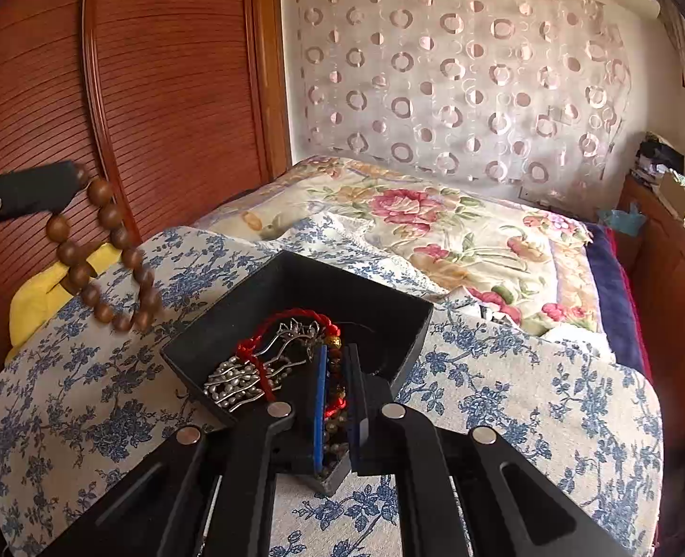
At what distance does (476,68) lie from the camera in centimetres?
128.5

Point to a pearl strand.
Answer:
(237, 388)

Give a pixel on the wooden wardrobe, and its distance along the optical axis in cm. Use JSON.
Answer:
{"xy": [146, 79], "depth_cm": 59.4}

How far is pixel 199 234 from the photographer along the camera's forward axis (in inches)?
14.96

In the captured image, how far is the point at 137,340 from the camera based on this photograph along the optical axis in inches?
9.04

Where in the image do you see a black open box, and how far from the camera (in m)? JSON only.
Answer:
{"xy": [375, 303], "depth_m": 0.203}

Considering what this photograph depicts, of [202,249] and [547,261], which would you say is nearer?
[202,249]

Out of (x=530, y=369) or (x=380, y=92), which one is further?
(x=380, y=92)

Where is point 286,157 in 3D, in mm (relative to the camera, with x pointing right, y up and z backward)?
(-443, 974, -2178)

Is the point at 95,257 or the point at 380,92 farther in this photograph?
the point at 380,92

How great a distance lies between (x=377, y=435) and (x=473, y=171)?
1.998 meters

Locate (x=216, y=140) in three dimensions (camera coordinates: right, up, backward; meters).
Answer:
(-0.483, 0.534, -0.964)

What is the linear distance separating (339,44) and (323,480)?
2201 mm

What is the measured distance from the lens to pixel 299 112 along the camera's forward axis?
1.982m

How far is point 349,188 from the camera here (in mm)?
1179

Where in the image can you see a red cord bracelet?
[289,321]

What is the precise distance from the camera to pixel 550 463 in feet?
0.433

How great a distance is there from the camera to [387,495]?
0.137 metres

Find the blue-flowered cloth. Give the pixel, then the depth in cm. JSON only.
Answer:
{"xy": [99, 388], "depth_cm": 18.3}

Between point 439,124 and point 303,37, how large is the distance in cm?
117.5

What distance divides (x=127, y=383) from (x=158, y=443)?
7.1cm

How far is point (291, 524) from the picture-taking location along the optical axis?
0.123 m
